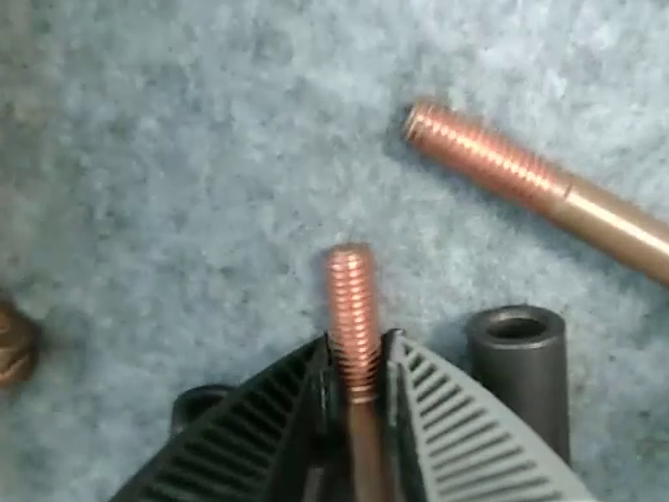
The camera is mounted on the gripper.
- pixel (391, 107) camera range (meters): 0.11
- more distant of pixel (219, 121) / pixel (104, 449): pixel (104, 449)
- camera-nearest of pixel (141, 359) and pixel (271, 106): pixel (271, 106)
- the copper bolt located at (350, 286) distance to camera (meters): 0.11
